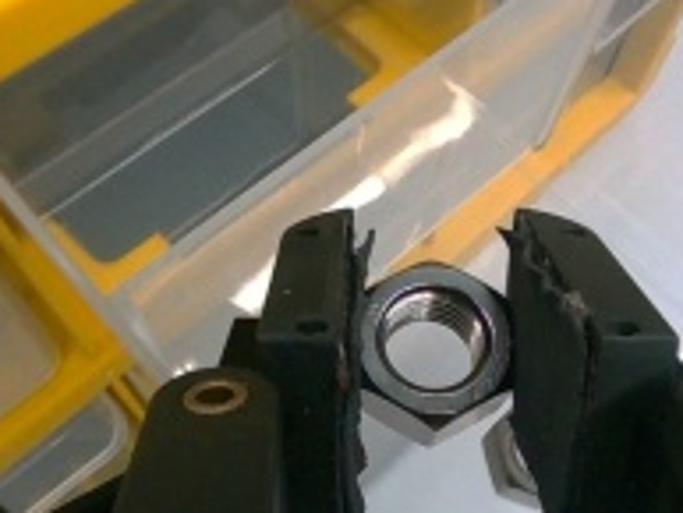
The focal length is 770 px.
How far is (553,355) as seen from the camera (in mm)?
86

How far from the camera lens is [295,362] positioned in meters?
0.078

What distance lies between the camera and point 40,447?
0.176 metres

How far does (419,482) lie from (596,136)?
0.550 ft

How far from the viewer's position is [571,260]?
9.1 cm

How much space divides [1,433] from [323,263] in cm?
10.4

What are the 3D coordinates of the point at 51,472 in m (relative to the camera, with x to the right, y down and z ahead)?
(-0.069, 0.052, 0.185)

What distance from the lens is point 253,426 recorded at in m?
0.069

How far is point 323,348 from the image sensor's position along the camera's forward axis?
78mm

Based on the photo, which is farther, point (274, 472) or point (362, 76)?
point (362, 76)

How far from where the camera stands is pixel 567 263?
0.090 meters

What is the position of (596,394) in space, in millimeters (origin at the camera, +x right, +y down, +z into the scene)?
(26, 14, 76)

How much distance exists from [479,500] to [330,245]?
0.659 feet

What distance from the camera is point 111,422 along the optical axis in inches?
7.53

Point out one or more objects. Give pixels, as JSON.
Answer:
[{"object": "steel hex nut", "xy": [429, 352]}]
